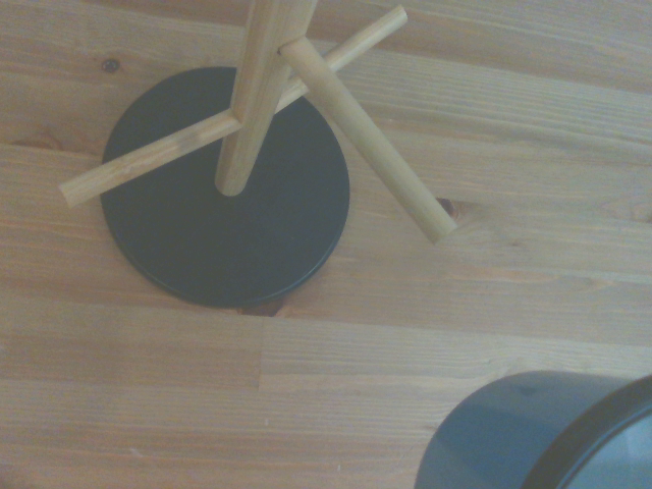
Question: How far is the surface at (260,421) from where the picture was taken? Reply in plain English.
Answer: Depth: 380 millimeters.

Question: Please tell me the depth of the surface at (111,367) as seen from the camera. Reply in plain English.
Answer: That's 368 millimeters.

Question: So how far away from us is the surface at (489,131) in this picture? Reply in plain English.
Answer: The depth is 451 millimeters.

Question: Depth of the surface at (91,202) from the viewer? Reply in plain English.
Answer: It's roughly 381 millimeters from the lens.

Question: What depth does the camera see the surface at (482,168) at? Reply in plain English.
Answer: Maybe 445 millimeters.

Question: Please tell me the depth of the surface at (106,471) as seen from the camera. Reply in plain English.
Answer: It's 357 millimeters away.

